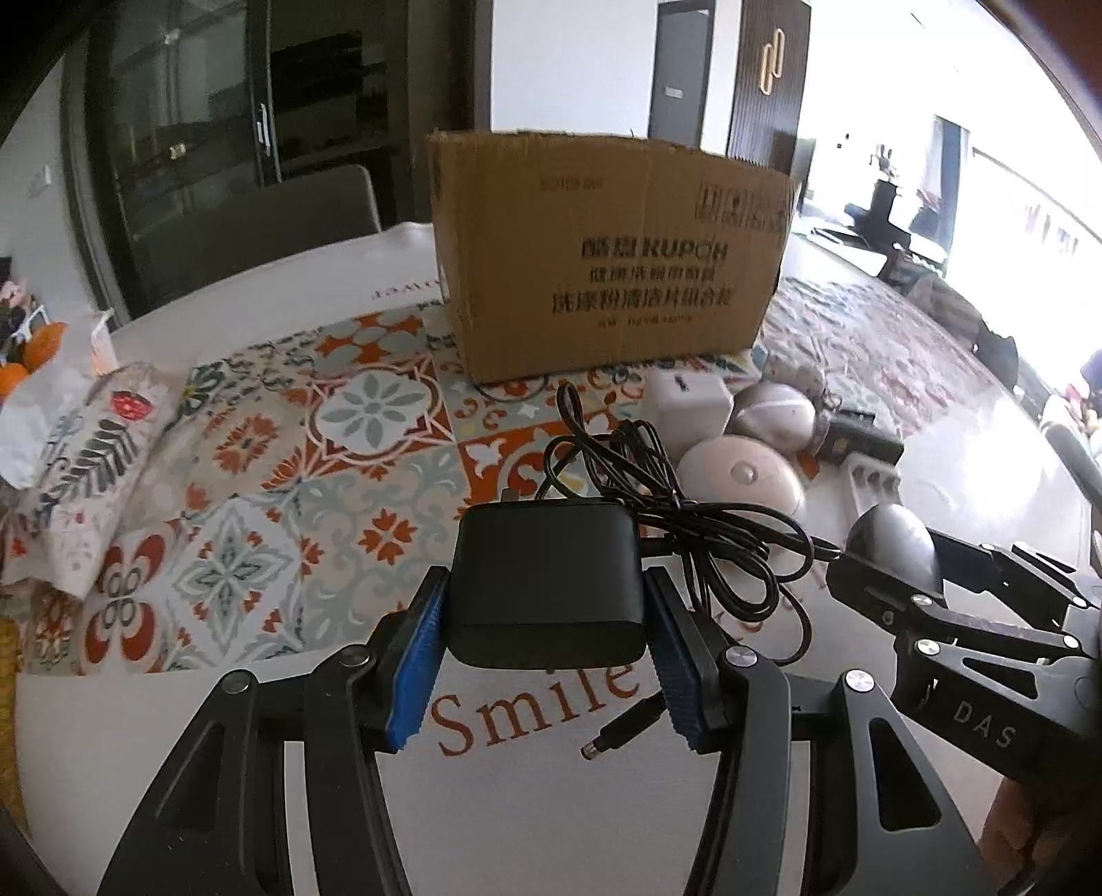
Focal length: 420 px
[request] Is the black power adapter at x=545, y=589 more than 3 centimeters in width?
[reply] yes
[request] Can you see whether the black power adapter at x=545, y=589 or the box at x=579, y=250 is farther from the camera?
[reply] the box
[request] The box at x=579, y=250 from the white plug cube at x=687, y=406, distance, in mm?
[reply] 104 millimeters
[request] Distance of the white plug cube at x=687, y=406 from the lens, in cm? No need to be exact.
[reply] 20 centimeters
